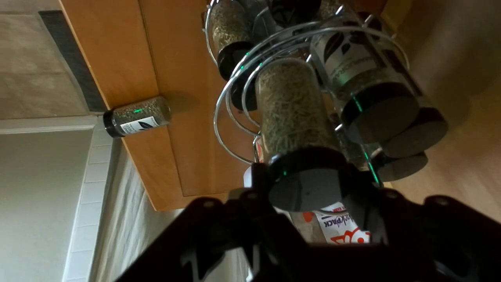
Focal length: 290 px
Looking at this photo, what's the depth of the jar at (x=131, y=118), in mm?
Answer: Somewhere near 430mm.
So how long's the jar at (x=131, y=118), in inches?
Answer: About 3.8in.
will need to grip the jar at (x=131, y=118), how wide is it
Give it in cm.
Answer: I'd put it at 4.4cm.
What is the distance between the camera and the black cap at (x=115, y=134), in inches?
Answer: Maybe 17.4in.
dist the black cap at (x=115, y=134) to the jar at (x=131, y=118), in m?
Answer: About 0.039m, straight-line.
